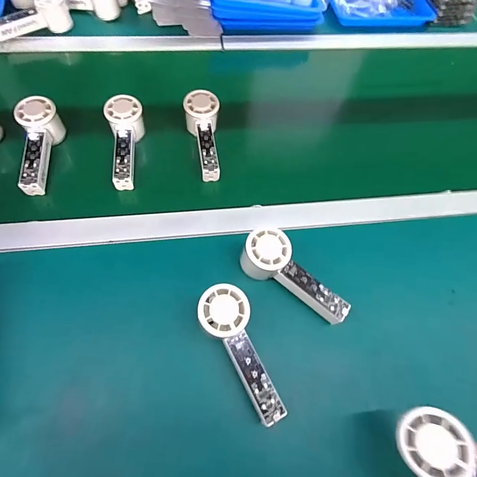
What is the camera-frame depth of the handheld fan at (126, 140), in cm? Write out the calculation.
Opposite edges: (120, 94), (132, 190)
Physical size parallel to the image plane ≈ 15.5 cm
Apparent size = √((132 - 120)² + (190 - 94)²) = 97 px
Focal length ≈ 320 px
Depth = focal length × physical size / apparent size = 320 × 15.5 / 97 = 51.1 cm
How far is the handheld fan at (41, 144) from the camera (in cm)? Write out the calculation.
Opposite edges: (38, 96), (44, 195)
Physical size parallel to the image plane ≈ 15.4 cm
Apparent size = √((44 - 38)² + (195 - 96)²) = 99 px
Depth = focal length × physical size / apparent size = 320 × 15.4 / 99 = 49.8 cm
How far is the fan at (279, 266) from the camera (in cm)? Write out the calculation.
Opposite edges: (244, 244), (350, 306)
Physical size parallel to the image plane ≈ 15.7 cm
Apparent size = √((350 - 244)² + (306 - 244)²) = 123 px
Depth = focal length × physical size / apparent size = 320 × 15.7 / 123 = 40.8 cm
